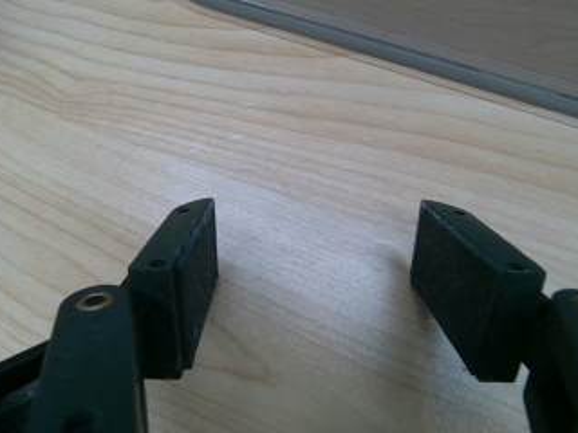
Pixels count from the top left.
Pixel (389,345) closer than pixel (230,138)? Yes or no?
Answer:
yes
Pixel (26,98) closer than pixel (235,323)? Yes or no?
Answer:
no
Find the distance between pixel (224,226) and pixel (26,98). In centimetres, please. Reply in plain English.
Answer:
Approximately 9.2 cm.
From this vantage point, how far off is pixel (224,226) (centimetres)? Reply in plain English.
Answer:
Depth: 11.5 cm.
How far does the camera sit from pixel (0,285) (centimetres)? Reply in plain English.
Answer:
About 10.5 cm from the camera.
Camera distance of pixel (242,222) (centimetres)? Reply in plain English.
Answer:
11.5 cm, roughly.
